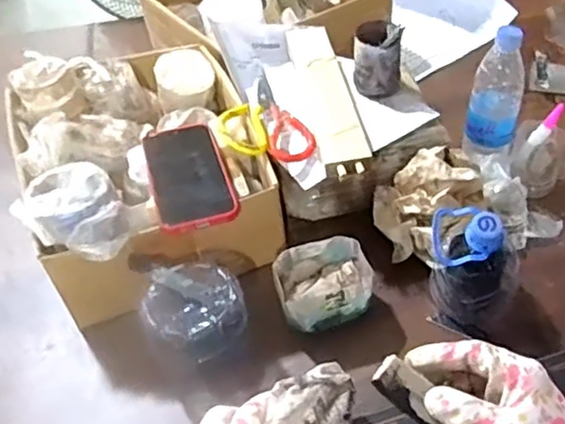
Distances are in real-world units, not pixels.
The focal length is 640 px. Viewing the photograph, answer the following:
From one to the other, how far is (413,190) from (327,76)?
0.196m

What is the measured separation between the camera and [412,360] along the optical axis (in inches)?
16.59

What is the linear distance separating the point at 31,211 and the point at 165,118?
0.236 meters

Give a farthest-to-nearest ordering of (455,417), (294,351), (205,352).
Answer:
(294,351), (205,352), (455,417)

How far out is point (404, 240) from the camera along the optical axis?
29.01 inches

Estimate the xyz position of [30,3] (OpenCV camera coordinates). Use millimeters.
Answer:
(-923, -790, 2696)

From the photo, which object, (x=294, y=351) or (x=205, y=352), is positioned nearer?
(x=205, y=352)

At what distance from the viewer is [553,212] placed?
2.573 ft

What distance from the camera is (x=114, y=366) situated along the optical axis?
0.713 metres

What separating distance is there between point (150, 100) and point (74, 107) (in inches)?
3.48

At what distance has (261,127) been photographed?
30.87 inches

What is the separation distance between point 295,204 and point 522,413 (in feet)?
1.578

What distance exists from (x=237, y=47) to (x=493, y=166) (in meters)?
0.375

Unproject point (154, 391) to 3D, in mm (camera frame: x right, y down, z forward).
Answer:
(-124, 184, 688)

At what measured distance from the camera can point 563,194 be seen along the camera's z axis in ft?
2.586

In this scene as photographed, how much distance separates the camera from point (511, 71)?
2.484 ft

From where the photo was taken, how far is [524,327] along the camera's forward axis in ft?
2.211

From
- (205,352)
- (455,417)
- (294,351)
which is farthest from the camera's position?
(294,351)

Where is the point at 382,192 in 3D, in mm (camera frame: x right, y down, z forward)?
(124, -23, 767)

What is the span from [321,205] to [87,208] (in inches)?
10.76

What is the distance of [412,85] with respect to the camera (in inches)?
33.00

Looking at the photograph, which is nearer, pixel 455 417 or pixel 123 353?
pixel 455 417
